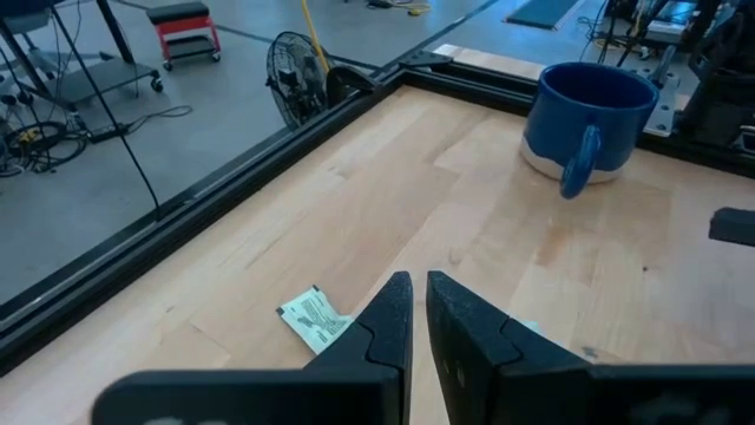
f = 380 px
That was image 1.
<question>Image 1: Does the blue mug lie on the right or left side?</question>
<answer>right</answer>
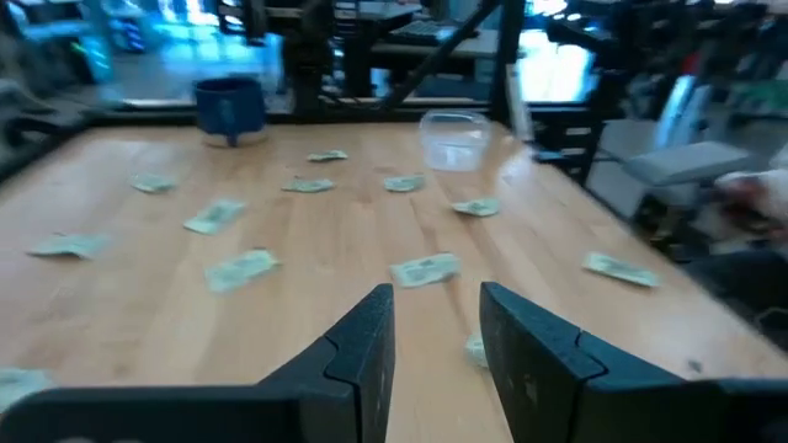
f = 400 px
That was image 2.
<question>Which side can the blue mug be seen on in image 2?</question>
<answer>left</answer>
